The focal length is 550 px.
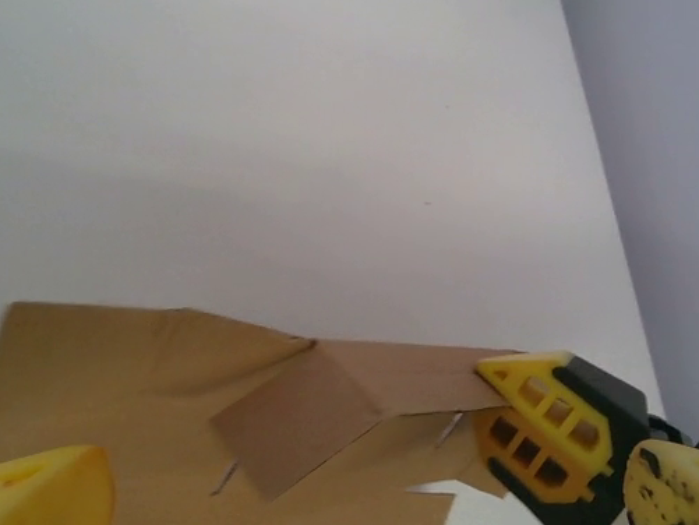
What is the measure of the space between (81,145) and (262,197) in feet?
0.309

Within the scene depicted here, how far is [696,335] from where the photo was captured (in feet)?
2.047

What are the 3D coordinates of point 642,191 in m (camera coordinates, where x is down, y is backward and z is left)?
(-0.086, -0.661, -0.360)

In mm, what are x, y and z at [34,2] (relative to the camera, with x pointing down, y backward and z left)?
(-113, -240, 137)

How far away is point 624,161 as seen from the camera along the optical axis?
676mm

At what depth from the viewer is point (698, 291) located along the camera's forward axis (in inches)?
24.45

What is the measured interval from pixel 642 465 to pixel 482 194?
388mm

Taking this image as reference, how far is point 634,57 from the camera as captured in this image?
0.661 m

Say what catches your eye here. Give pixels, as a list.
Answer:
- paper box [130, 367]

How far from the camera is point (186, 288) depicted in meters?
0.261

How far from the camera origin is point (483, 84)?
0.499m

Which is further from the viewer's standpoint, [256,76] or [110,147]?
[256,76]

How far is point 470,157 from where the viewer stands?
458 millimetres

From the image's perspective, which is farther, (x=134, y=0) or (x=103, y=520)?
(x=134, y=0)

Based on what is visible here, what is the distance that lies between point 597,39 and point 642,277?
307mm

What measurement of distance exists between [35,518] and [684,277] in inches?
27.87

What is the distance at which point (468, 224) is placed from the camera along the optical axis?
1.426 ft

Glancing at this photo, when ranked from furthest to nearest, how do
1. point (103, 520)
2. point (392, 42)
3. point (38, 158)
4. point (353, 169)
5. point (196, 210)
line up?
point (392, 42) > point (353, 169) > point (196, 210) > point (38, 158) > point (103, 520)
